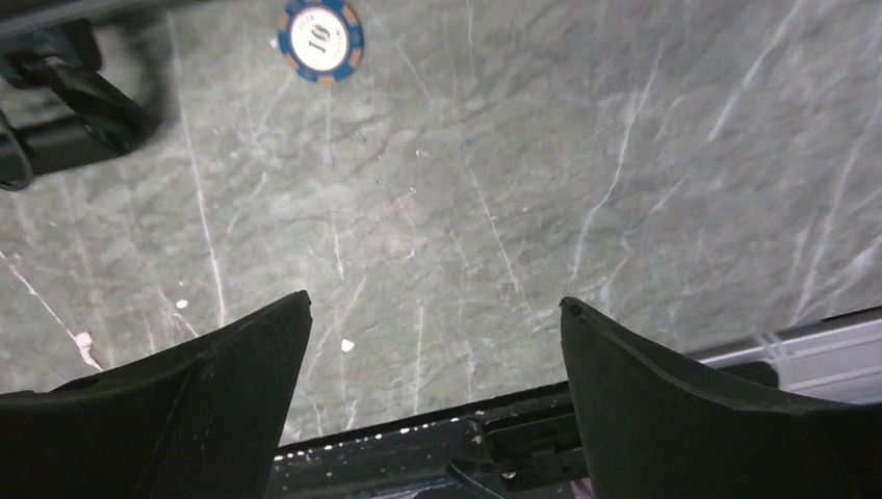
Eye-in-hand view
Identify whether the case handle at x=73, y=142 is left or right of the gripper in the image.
left
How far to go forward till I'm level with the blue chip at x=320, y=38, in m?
0.131
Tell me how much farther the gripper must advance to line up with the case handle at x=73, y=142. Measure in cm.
9.5
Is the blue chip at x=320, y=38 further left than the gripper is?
Yes.
